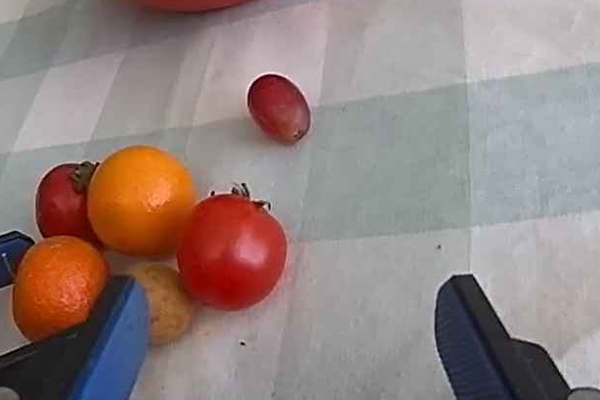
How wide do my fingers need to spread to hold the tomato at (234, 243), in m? Just about 0.032 m.
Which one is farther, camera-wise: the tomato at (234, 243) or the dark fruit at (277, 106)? The dark fruit is further.
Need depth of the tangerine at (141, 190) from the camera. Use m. Roughly 0.187 m from the viewpoint.
